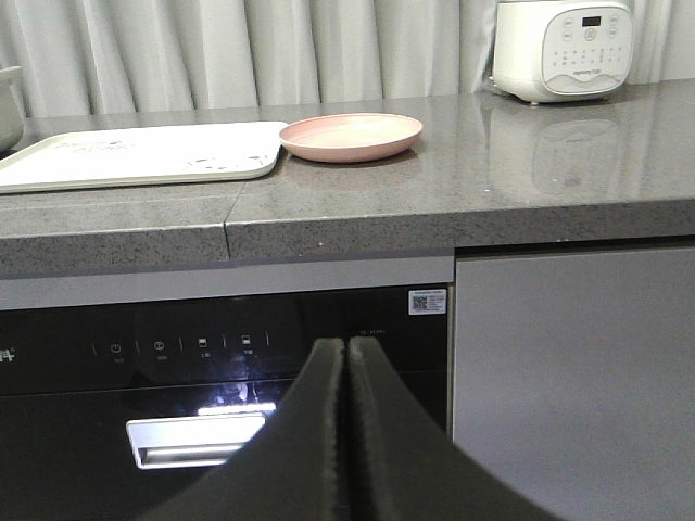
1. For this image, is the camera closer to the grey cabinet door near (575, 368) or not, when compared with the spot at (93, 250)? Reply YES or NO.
NO
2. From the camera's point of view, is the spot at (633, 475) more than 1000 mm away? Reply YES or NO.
NO
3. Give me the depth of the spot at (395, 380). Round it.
approx. 10 cm
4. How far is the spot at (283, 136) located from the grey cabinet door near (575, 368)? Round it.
approx. 47 cm
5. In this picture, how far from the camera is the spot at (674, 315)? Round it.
approx. 58 cm
